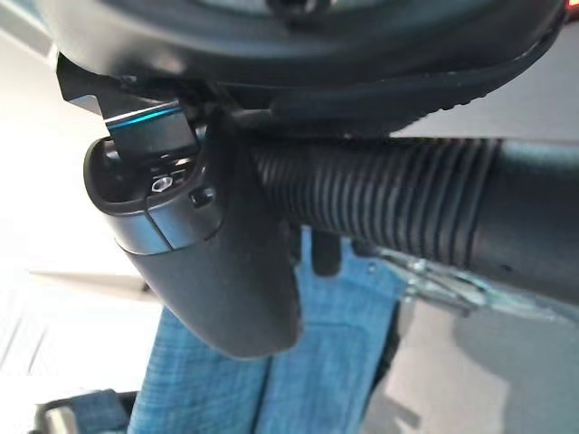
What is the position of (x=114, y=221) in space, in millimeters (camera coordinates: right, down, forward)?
(-41, -1, 64)

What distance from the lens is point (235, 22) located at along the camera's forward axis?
0.046m

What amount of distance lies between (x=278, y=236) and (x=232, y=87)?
42 millimetres

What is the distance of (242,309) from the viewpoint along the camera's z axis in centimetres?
8.3

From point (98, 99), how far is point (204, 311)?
61 mm

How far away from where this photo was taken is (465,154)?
0.200ft

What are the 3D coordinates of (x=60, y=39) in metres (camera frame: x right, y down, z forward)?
(-0.047, -0.039, 0.055)

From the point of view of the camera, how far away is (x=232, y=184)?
6.7cm

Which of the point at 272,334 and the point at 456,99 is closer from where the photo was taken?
the point at 456,99

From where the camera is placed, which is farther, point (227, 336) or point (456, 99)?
point (227, 336)

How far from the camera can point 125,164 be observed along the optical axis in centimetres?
6.7

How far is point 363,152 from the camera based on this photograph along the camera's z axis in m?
0.070

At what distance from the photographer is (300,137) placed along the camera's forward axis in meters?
0.079

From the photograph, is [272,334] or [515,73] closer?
[515,73]

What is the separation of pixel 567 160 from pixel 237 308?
0.085 m

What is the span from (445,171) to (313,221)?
0.114 feet

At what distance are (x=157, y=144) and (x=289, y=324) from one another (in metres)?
0.070

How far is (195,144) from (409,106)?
0.049 meters

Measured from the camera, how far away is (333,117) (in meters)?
0.068

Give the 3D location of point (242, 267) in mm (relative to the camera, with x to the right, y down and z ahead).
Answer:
(-13, 11, 75)

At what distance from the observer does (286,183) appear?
0.249ft
